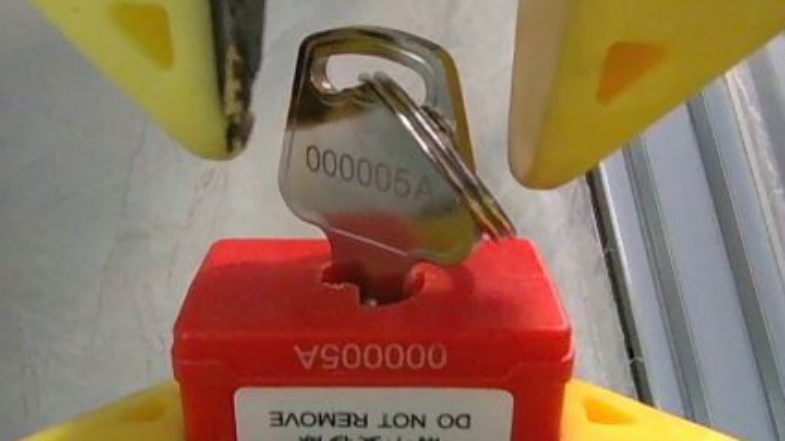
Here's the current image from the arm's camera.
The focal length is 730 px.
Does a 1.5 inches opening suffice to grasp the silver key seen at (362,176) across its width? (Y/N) Y.
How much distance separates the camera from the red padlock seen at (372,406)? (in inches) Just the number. 2.7
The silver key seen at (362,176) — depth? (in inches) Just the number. 2.8
